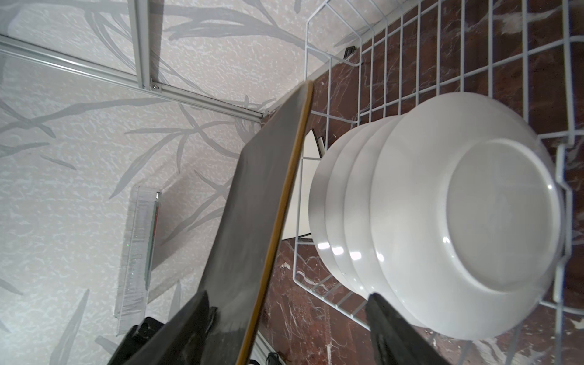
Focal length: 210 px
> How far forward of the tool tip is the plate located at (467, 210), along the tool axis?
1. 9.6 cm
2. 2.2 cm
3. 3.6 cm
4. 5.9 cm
4
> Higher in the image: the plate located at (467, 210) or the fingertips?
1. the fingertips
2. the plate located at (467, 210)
2
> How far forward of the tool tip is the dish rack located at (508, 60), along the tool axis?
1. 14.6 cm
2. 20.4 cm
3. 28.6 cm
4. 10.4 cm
2
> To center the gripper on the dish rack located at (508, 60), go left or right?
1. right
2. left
1
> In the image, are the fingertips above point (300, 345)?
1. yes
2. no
1
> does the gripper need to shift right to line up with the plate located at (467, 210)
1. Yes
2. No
1
